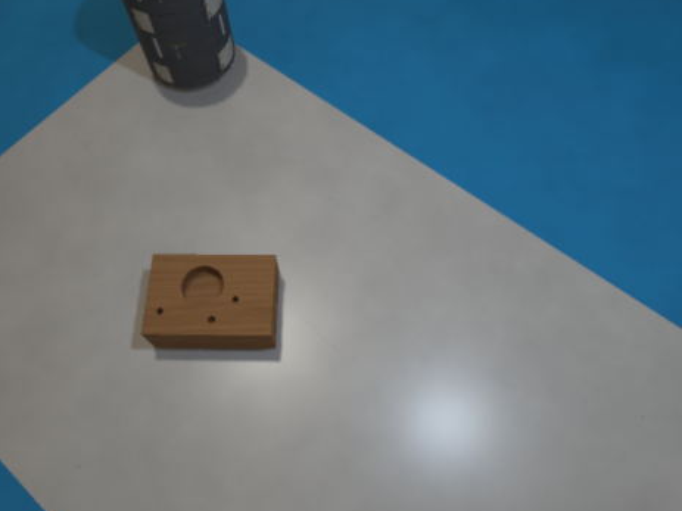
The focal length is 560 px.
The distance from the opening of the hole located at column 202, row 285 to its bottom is 1.0cm.
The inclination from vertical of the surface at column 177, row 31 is 0°.
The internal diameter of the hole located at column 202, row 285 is 2.8cm.
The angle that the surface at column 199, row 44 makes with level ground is 90°.
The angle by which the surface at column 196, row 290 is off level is 0°.
